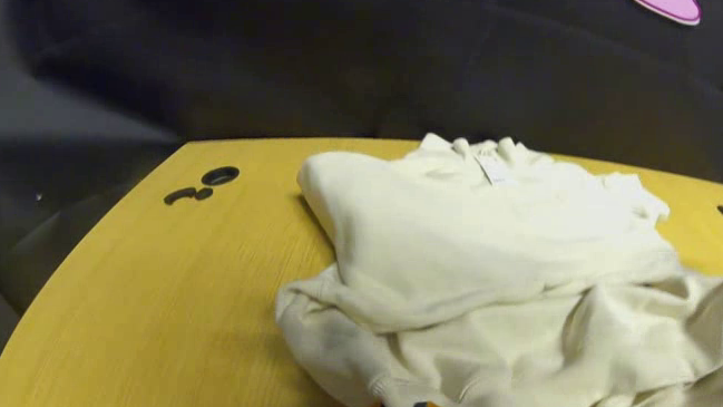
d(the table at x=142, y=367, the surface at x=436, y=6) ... 498 mm.
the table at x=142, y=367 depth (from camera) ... 203 mm.
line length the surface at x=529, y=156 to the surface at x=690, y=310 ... 349 mm.
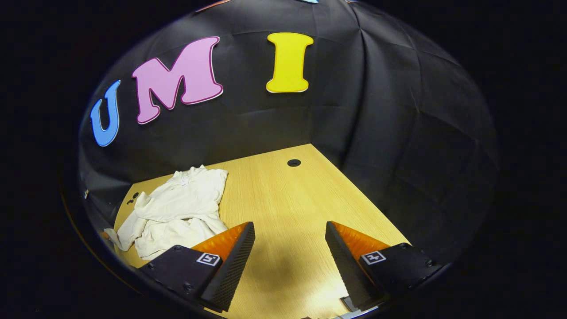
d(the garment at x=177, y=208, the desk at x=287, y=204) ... 374 mm.
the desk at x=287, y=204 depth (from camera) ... 385 mm.
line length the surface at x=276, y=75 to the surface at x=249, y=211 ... 517 mm.
